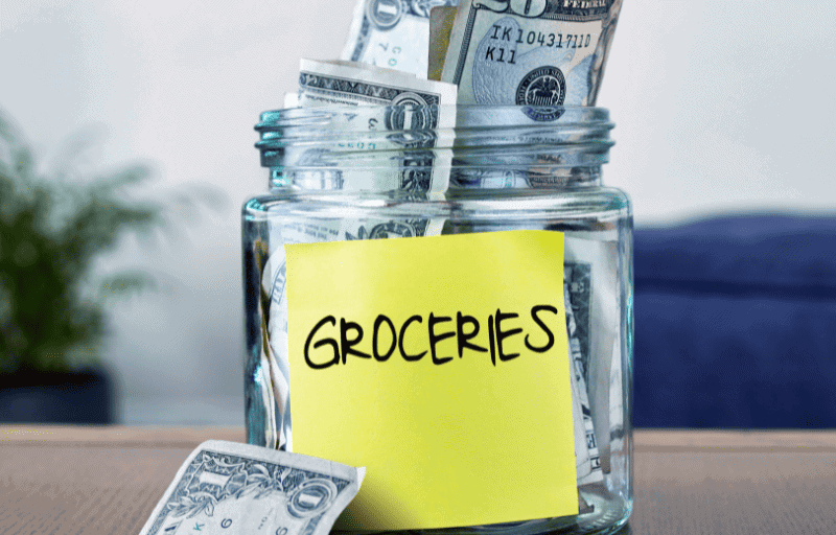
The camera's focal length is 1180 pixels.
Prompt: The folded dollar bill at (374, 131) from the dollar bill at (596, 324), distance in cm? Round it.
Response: 8

